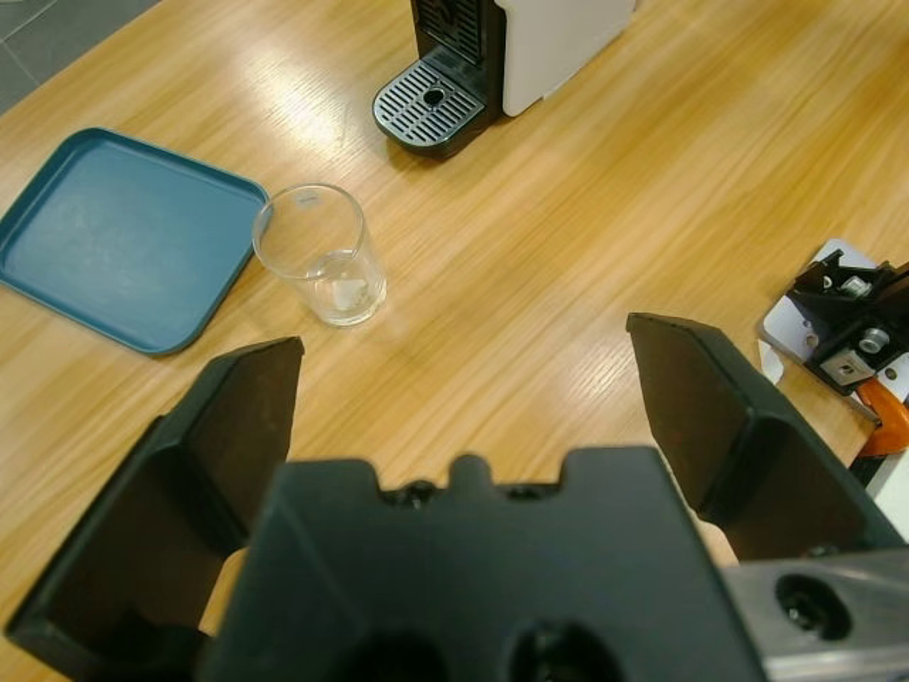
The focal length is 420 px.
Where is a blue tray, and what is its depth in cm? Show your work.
Position in the image: (124, 235)
Endpoints: (83, 322), (166, 151)
Size in the image = √((166 − 83)² + (322 − 151)²) = 190 px
Real size ≈ 17.2 cm
Distance = focal length × real size ÷ size in the image = 420 × 17.2 ÷ 190 = 38.0 cm
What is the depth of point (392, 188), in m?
0.37
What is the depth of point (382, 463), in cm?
30.8
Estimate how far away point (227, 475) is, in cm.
8.3
